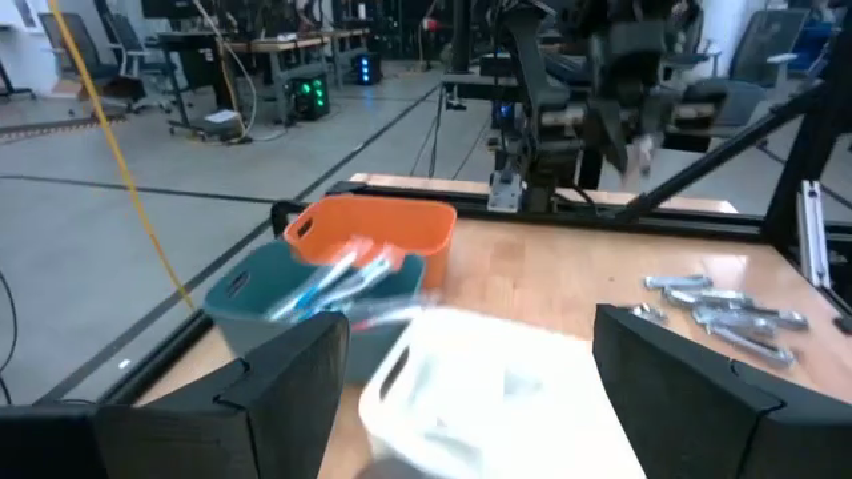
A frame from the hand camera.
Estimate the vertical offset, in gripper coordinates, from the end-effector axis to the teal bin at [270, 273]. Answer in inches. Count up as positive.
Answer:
-5.8
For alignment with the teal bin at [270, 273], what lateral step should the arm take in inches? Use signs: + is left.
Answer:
+7.8
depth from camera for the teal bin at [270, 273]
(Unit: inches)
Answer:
19.8
